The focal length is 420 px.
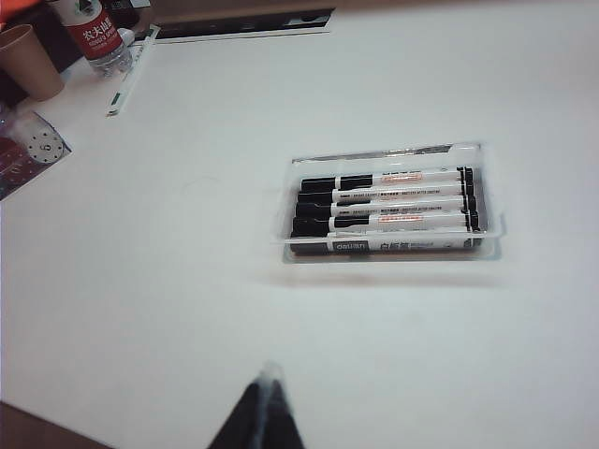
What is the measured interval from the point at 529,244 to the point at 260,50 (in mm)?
458

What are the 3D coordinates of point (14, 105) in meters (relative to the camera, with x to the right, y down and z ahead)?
(-0.461, -0.187, 0.677)

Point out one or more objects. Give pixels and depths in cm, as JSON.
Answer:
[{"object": "packaging box", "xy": [487, 235], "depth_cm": 30.5}]

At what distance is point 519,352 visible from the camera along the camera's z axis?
0.263 m

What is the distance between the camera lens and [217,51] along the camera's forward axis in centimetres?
64.2

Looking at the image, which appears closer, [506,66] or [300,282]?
[300,282]

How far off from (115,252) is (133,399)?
0.154 metres

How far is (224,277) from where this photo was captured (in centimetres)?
35.6

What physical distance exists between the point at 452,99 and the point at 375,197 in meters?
0.160

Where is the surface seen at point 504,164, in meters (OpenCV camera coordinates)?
(0.169, -0.050, 0.363)

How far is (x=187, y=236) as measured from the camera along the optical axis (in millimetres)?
398

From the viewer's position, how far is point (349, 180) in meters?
0.373

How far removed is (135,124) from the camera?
21.96 inches

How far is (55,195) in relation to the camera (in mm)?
495

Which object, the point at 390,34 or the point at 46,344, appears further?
the point at 390,34

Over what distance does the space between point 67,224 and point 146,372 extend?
22.1 centimetres

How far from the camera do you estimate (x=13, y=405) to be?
1.065 feet

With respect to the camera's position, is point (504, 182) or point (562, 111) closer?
point (504, 182)
